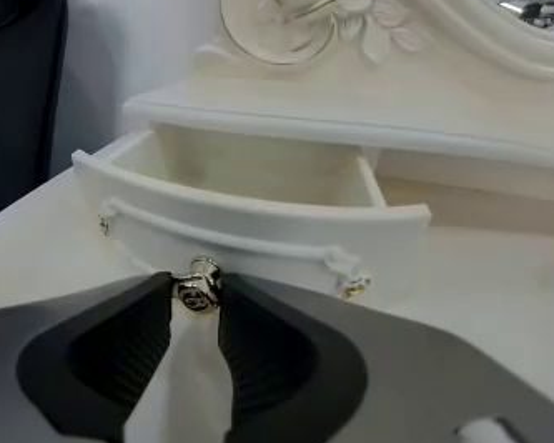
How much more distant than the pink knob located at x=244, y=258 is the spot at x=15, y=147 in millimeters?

I can't answer that: there isn't a pink knob in the photo.

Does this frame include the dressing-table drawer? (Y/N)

Y

